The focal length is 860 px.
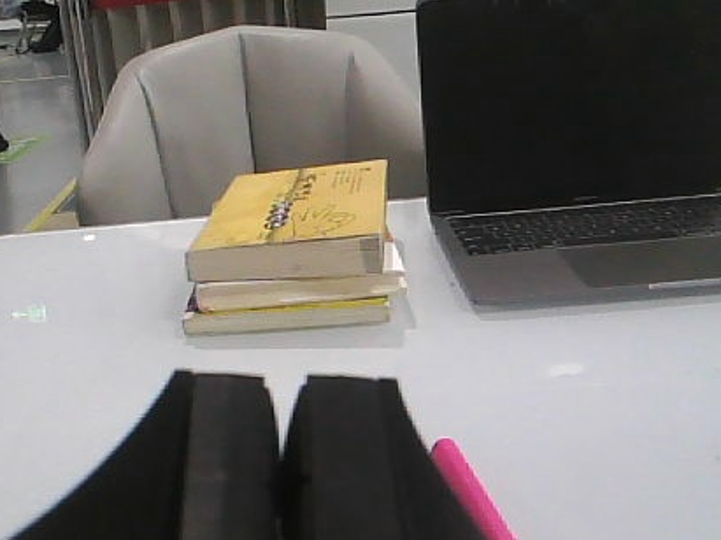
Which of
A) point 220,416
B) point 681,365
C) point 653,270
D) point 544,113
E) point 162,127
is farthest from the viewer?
point 162,127

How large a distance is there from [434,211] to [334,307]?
0.238 m

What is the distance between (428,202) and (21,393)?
1.387ft

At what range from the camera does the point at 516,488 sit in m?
0.444

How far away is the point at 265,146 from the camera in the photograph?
1.164 m

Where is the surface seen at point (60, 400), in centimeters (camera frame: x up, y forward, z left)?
(-8.6, 55.3, 19.6)

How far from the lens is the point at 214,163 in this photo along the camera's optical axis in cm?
115.1

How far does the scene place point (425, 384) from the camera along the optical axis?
0.545 m

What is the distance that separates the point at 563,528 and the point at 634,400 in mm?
128

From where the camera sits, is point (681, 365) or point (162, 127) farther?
point (162, 127)

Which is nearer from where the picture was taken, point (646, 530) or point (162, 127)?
point (646, 530)

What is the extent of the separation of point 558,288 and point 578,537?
0.270 m

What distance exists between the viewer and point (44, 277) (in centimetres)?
76.6

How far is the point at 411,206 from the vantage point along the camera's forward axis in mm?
890

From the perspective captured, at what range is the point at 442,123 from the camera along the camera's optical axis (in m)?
0.815

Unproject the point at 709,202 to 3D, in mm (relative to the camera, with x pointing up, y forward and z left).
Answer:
(62, 813, -314)

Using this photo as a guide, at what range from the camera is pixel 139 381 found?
57.1cm
